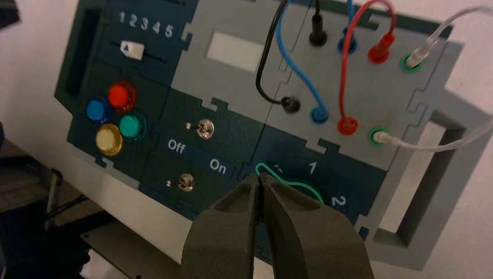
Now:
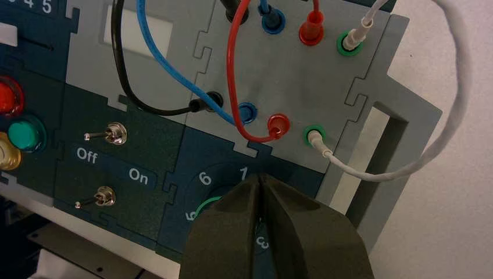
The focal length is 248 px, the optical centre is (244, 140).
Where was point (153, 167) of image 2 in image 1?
[231, 159]
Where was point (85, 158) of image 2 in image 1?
[174, 149]
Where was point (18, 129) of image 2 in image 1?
[127, 122]
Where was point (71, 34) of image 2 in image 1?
[182, 51]
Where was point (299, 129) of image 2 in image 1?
[366, 130]
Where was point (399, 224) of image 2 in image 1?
[455, 247]
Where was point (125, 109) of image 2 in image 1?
[215, 109]
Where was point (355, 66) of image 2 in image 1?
[416, 81]
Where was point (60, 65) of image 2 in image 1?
[169, 74]
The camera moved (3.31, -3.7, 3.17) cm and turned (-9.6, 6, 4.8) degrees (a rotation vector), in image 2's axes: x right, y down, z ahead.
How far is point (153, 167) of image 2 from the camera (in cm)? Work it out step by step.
Same point in image 1: (231, 159)
Lens distortion: small
Corrected for the turn = (231, 159) rotated by (9.6, -6, -4.8) degrees = (205, 119)
Disparity in x = 205 - 153 = 52 px
Pixels from centre = 205 - 244 = -39 px
Depth = (focal length * move right - pixels from centre * move ahead) / disparity = (248 * 3.31 - (-39) * 3.17) / 52 = (820.88 - (-123.63)) / 52 = 944.51 / 52 = 18.2 cm
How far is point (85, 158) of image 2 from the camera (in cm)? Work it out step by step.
Same point in image 1: (174, 149)
Lens distortion: small
Corrected for the turn = (174, 149) rotated by (9.6, -6, -4.8) degrees = (144, 114)
Disparity in x = 144 - 85 = 59 px
Pixels from centre = 144 - 244 = -100 px
Depth = (focal length * move right - pixels from centre * move ahead) / disparity = (248 * 3.31 - (-100) * 3.17) / 59 = (820.88 - (-317)) / 59 = 1137.88 / 59 = 19.3 cm
